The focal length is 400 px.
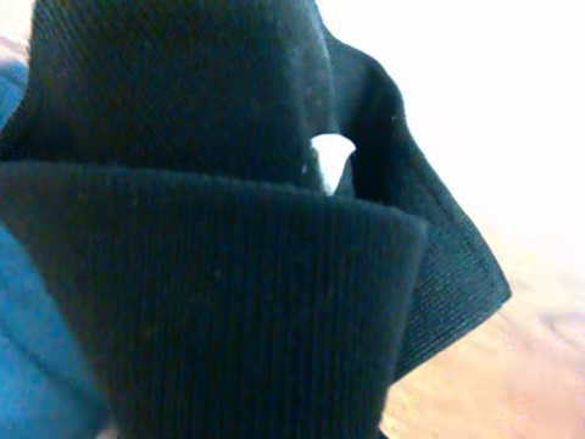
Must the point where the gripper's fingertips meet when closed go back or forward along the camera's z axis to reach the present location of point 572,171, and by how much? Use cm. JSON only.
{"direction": "forward", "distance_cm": 35.6}

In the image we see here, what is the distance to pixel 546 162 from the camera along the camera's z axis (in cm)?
44.7

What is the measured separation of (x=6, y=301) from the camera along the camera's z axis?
0.666 feet

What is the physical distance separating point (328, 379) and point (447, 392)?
16.90 inches

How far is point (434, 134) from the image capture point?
1.453 feet

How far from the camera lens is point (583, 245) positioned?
54.7 centimetres

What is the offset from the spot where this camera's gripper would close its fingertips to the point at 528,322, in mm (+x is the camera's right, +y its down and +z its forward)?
(310, 99, 431)

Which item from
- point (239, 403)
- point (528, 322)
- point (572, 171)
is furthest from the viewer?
point (528, 322)

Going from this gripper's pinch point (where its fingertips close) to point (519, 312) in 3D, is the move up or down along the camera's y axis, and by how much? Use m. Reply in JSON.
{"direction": "down", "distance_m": 0.087}

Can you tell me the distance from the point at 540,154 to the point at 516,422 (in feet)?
0.964

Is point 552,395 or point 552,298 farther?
point 552,298

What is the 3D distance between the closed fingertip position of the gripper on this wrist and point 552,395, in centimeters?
53.6

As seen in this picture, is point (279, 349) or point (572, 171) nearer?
point (279, 349)

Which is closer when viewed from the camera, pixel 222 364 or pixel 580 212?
pixel 222 364

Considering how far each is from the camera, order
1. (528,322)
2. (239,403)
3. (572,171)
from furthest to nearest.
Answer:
(528,322), (572,171), (239,403)

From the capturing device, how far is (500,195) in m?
0.498

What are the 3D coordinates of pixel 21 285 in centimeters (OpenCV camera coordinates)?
(-15.0, 3.7, 20.7)

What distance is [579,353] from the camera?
54.6 cm

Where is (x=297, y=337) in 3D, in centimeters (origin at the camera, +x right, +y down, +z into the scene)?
(0.1, 1.6, 5.4)

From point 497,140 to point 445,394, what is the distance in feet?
0.896

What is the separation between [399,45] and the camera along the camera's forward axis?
1.219 ft

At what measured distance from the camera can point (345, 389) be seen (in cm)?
5.5

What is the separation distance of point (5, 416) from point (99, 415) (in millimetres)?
47

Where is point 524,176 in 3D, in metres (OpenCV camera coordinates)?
(0.264, -0.049, 0.467)

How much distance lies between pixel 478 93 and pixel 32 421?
1.447ft

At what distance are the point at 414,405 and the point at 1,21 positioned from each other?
1.813 feet

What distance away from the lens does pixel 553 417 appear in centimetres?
47.4
